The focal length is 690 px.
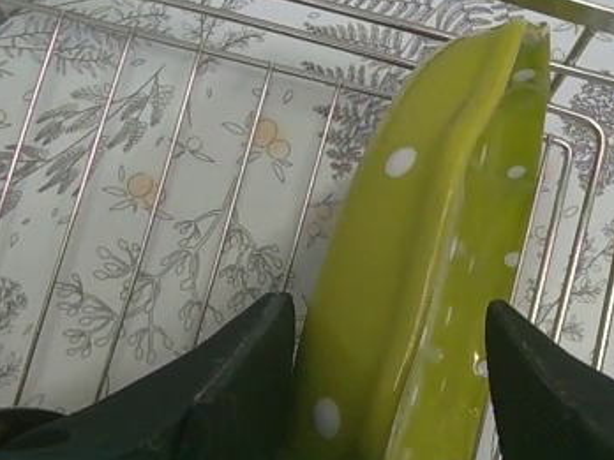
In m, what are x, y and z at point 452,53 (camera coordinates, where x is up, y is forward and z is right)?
(0.041, 0.159, 0.034)

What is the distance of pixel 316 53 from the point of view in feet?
1.016

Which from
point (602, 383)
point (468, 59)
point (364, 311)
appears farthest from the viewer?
point (468, 59)

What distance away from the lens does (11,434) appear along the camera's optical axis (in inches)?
7.50

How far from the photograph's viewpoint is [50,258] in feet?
1.012

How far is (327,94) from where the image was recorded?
30.8 centimetres

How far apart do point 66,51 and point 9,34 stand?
2.5 cm

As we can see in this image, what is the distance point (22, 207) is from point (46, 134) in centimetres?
3.3

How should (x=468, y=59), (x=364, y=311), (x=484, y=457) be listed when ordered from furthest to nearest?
(x=484, y=457), (x=468, y=59), (x=364, y=311)

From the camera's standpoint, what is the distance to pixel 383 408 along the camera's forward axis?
0.412 feet

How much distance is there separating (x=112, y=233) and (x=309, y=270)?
0.086m

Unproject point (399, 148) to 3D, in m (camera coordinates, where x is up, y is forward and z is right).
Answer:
(0.017, 0.144, 0.020)

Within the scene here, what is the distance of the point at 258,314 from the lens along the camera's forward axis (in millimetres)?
131

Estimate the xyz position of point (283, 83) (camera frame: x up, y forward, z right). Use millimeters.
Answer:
(65, 309, -10)

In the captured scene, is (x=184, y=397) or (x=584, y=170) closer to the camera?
(x=184, y=397)

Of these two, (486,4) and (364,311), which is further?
(486,4)

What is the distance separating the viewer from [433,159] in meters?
0.136

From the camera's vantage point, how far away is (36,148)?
12.29 inches

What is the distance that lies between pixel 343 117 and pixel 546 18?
104 mm

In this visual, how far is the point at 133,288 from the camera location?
30.6 centimetres

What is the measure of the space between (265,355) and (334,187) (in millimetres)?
190

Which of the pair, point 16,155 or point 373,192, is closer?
point 373,192
